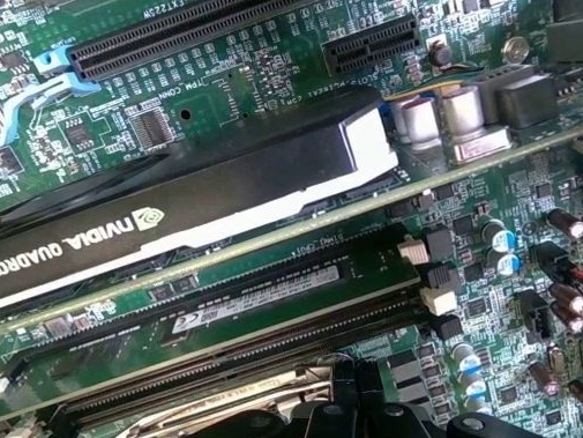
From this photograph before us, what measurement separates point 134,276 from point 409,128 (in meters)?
0.055

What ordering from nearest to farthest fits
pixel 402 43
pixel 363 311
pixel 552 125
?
pixel 552 125, pixel 402 43, pixel 363 311

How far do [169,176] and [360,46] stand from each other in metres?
0.074

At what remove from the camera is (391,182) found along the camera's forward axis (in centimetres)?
7.4

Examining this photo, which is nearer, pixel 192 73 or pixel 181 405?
pixel 192 73

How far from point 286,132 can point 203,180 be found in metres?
0.015

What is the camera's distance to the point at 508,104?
7.6cm

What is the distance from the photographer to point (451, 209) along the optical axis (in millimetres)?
149

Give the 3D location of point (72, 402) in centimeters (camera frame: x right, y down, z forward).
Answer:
(-7.9, 6.6, 16.5)

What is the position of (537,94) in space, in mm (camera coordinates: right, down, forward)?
(41, -21, 74)

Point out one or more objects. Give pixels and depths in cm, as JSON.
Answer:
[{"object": "green circuit board", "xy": [239, 97], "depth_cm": 13.5}, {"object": "green memory stick", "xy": [262, 291], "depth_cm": 14.1}]

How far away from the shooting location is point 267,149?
0.069 m

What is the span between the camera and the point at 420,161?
7.8cm

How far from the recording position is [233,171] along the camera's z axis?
0.070 metres

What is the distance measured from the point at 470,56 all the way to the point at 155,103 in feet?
0.305

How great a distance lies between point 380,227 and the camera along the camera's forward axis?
0.491 ft

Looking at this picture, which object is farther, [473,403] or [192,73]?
[473,403]

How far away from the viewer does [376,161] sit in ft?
0.236
